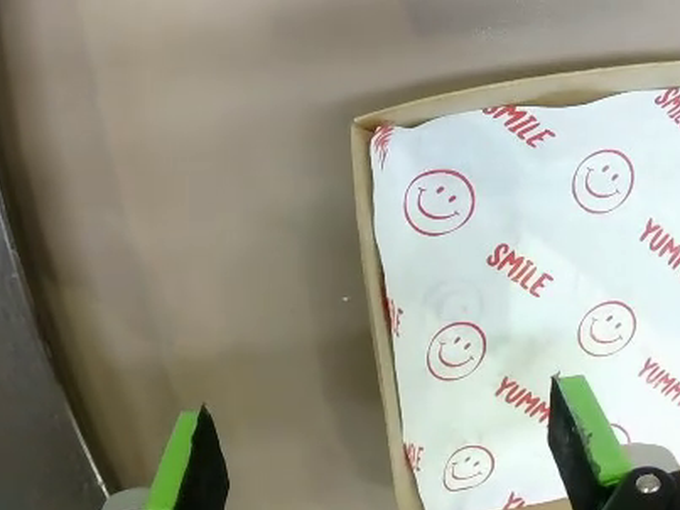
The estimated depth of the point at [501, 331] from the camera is 0.17 meters.
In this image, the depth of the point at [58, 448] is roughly 0.19 meters.
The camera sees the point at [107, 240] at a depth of 0.17 meters.
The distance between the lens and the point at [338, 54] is 0.15 meters.
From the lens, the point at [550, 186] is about 0.15 meters away.
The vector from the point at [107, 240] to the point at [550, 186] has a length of 0.12 meters.
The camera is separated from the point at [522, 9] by 0.14 meters.
